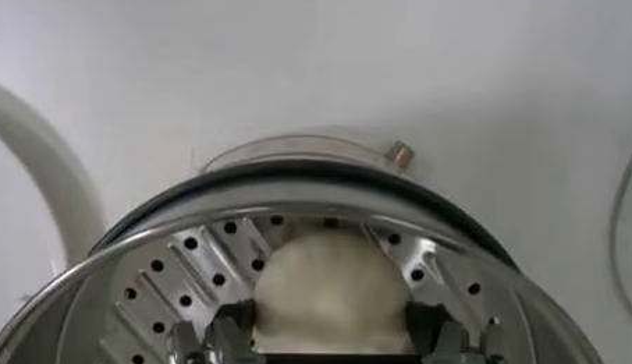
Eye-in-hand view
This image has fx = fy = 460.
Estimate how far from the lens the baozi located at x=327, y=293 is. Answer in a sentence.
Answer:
I'd say 22.5 centimeters.
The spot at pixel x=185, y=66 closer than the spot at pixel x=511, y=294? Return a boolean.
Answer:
false
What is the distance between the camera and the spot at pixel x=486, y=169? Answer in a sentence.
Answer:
It's roughly 38.4 centimeters from the lens.
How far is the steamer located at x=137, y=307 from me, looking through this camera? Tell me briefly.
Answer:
24.9 centimeters.
